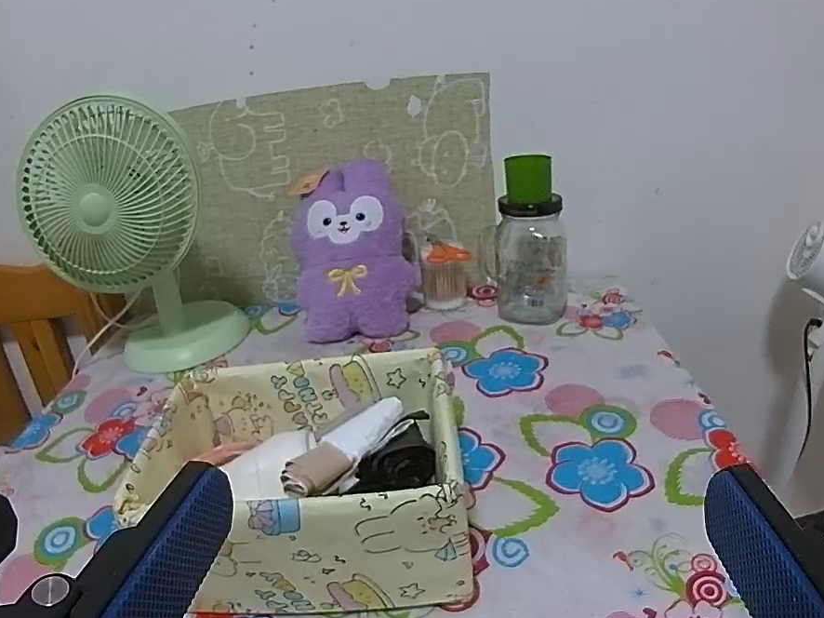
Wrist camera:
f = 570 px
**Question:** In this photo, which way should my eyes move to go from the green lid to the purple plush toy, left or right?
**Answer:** left

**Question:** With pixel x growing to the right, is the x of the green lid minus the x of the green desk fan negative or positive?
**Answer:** positive

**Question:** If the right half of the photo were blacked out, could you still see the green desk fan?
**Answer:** yes

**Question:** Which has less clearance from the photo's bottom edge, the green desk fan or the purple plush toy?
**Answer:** the purple plush toy

